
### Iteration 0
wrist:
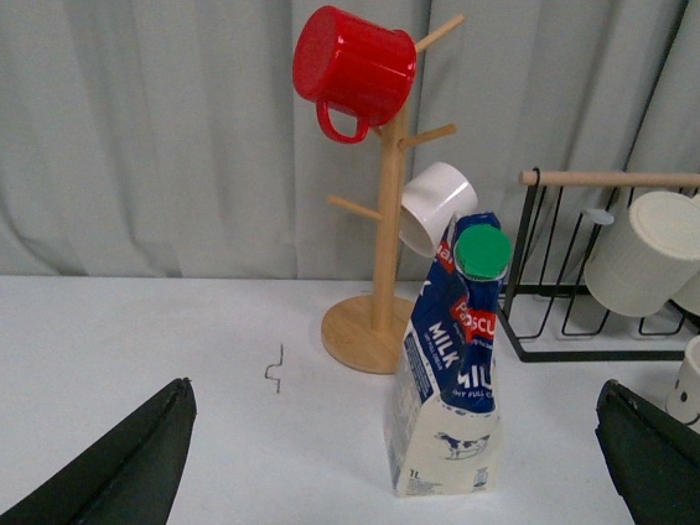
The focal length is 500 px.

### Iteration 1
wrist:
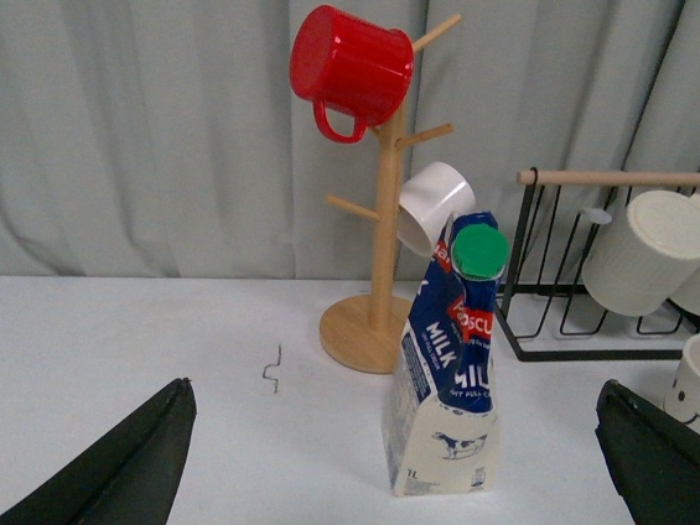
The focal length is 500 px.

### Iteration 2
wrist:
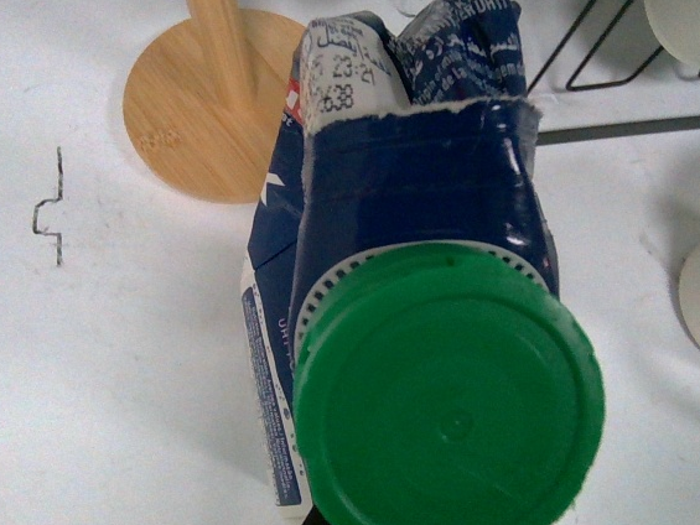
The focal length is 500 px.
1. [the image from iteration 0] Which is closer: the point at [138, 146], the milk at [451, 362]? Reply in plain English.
The milk at [451, 362].
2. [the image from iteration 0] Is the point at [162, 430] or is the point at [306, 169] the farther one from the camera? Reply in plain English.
The point at [306, 169] sits farther back.
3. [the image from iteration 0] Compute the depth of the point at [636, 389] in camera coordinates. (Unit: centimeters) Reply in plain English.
Depth: 47.4 cm.
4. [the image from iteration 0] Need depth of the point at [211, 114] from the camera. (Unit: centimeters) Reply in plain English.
Maybe 49.4 cm.
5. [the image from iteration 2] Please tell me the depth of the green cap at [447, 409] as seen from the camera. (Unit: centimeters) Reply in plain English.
The depth is 5.6 cm.
